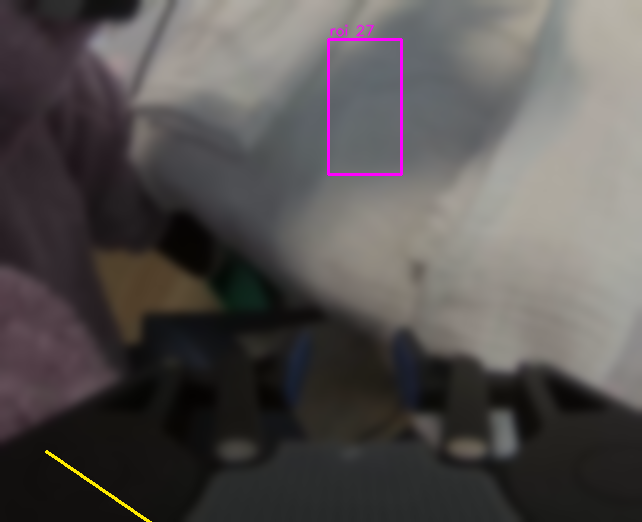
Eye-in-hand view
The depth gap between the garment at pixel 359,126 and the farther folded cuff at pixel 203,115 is 5.3 centimetres.
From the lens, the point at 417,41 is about 21.8 centimetres away.
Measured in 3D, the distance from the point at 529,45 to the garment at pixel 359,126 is 12.0 centimetres.
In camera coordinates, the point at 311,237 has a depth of 22.7 centimetres.
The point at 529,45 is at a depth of 18.7 centimetres.
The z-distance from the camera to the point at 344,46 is 23.8 centimetres.
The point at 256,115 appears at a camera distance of 25.7 centimetres.
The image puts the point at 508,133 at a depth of 18.7 centimetres.
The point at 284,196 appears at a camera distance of 23.7 centimetres.
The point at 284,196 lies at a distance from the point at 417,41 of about 13.2 centimetres.
